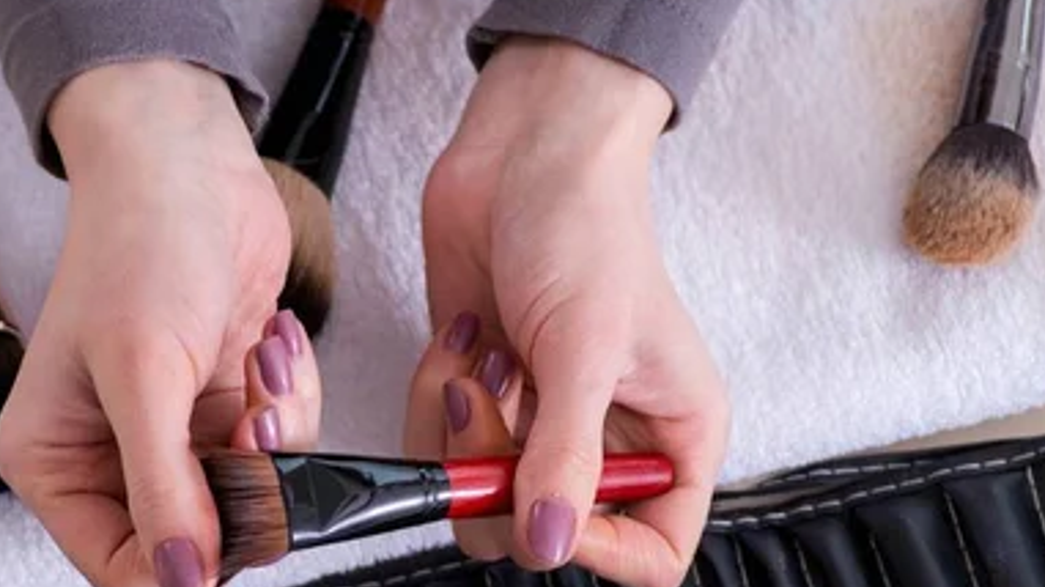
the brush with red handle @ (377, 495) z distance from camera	71 cm
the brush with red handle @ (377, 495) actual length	12 cm
